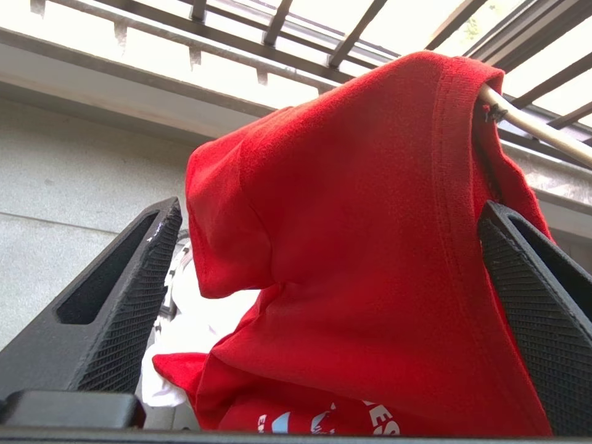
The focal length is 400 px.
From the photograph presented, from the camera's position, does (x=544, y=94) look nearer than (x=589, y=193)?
Yes

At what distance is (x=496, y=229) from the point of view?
4.08 inches

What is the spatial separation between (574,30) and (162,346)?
0.86 m

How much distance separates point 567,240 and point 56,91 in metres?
1.53

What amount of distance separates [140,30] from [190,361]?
535 millimetres

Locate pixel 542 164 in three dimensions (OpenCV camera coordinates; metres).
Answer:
(0.642, -0.148, 1.042)

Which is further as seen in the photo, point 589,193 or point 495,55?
point 589,193

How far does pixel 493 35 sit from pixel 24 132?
93.9 cm

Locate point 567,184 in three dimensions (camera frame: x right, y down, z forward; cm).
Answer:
(72.6, -10.0, 107.2)

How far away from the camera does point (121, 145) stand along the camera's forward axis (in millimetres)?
847

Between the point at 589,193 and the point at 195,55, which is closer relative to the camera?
the point at 195,55

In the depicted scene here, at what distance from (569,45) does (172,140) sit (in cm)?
78.6

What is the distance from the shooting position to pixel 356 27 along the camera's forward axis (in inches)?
26.82

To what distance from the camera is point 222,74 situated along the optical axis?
2.366ft

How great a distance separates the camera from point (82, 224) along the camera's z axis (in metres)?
0.80

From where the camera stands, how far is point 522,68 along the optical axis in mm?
784

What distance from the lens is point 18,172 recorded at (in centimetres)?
78.0

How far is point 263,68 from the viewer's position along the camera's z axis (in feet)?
2.51

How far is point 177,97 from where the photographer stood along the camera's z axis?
28.25 inches

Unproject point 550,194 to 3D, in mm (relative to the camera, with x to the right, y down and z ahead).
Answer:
(662, -71, 1042)

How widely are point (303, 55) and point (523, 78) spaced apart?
43.8cm
